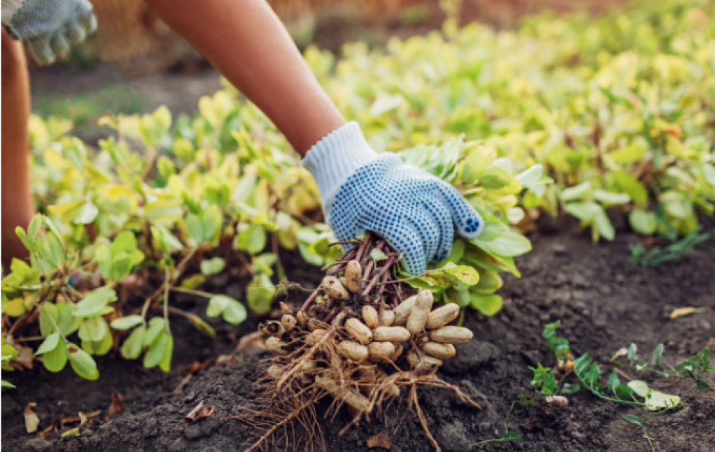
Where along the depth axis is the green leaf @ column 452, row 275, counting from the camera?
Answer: 26.3 in
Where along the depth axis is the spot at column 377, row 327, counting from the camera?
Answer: 24.1 in
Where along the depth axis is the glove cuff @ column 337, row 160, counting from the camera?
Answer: 28.5 in
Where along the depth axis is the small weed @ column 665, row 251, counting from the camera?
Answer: 35.4 in
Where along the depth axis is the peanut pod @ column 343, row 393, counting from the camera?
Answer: 24.3 in
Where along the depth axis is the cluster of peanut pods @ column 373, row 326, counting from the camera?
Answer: 24.0 in
